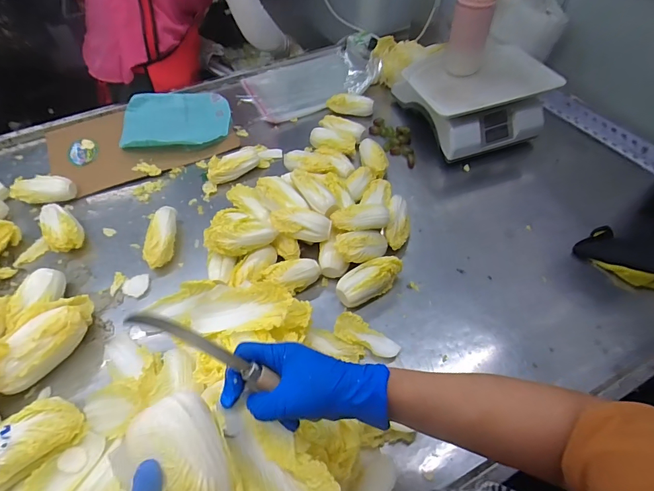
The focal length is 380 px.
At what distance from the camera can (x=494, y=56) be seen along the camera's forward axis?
0.892 metres

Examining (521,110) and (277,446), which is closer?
(277,446)

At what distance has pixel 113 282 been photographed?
27.15 inches

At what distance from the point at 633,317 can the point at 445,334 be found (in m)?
0.300

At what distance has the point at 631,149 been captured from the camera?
820 mm

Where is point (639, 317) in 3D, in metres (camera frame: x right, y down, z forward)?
(0.503, 0.116, 0.608)

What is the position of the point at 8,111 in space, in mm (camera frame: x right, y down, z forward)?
(-1713, -720, 2034)

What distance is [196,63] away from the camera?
1.139 metres

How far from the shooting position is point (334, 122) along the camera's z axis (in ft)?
2.955

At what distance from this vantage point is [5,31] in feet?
5.927

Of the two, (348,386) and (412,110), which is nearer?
(348,386)

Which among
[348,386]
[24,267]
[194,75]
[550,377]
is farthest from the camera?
[194,75]

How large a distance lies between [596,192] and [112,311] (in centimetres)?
93.8

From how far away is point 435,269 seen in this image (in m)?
0.694

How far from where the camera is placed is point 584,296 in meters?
0.653

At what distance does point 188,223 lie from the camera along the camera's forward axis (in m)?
0.794

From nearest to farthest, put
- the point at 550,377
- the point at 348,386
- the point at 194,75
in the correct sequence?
the point at 348,386 < the point at 550,377 < the point at 194,75

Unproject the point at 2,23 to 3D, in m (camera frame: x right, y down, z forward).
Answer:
(-1.535, -1.051, 1.792)

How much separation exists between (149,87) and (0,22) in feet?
4.562

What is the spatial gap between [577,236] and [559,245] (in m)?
0.036

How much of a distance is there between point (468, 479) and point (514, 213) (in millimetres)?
506

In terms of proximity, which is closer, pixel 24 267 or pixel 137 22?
pixel 24 267

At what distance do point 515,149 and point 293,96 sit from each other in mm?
588
